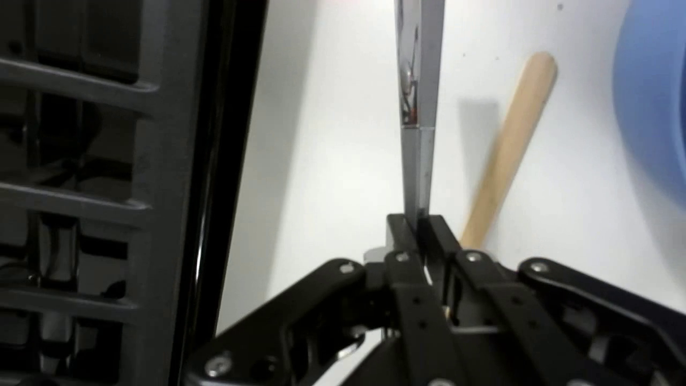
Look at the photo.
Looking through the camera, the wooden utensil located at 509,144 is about 8.2 inches away.
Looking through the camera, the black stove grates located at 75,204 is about 6.6 inches away.
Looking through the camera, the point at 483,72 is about 7.8 inches away.
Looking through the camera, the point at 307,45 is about 7.4 inches away.
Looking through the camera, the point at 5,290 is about 7.0 inches away.
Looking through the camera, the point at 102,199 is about 6.7 inches away.
